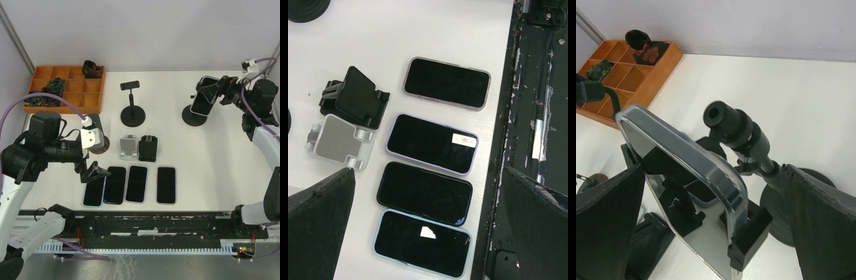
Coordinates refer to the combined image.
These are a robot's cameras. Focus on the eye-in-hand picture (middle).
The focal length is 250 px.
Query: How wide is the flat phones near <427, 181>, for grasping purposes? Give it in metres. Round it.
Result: 0.07 m wide.
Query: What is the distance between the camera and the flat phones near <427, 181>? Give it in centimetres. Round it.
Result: Roughly 42 cm from the viewpoint.
